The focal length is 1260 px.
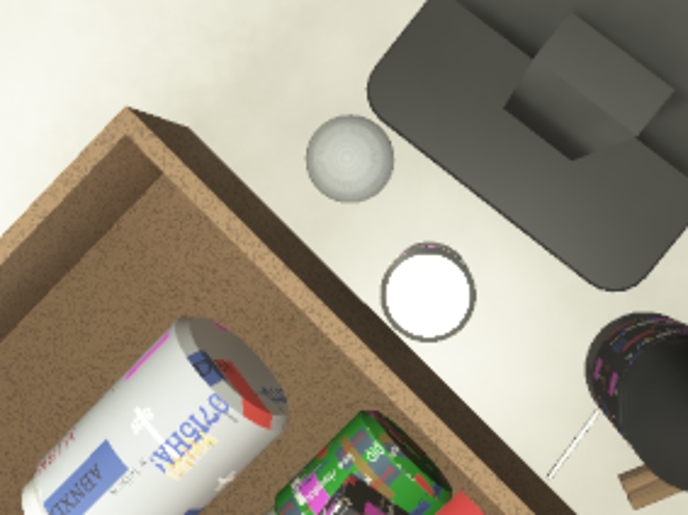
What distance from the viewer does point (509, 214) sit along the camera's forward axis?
0.82 meters

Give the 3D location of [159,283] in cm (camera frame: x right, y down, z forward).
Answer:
(-12.5, 1.7, 84.3)

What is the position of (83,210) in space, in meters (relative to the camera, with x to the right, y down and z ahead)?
(-0.154, -0.028, 0.736)

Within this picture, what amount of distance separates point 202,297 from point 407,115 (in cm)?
18.2

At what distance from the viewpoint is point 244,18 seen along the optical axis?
0.83 metres

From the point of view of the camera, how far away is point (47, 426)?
0.85 m

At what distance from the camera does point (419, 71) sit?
81.8cm

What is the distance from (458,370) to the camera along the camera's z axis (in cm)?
83.3

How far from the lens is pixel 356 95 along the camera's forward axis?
2.728ft

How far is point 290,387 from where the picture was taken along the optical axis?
0.84m

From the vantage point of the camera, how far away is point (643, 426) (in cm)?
62.9
